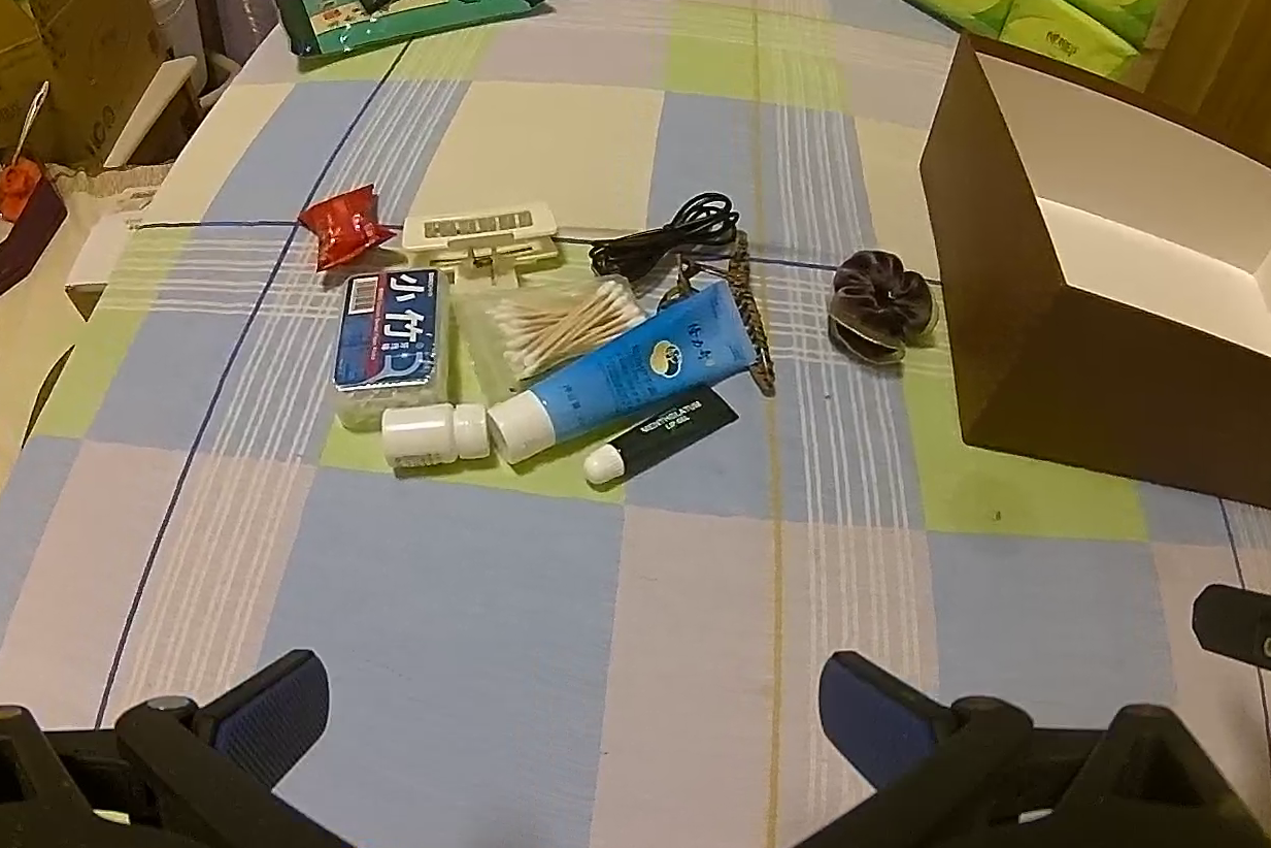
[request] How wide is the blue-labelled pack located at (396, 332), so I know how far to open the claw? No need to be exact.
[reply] 6 cm
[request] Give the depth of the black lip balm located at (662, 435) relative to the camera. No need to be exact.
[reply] 35 cm
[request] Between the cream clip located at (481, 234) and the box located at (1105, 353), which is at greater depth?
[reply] The cream clip
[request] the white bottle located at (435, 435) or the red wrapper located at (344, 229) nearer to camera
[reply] The white bottle
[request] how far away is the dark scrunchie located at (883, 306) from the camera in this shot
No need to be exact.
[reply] 39 cm
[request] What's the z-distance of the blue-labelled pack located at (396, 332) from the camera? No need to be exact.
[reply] 36 cm
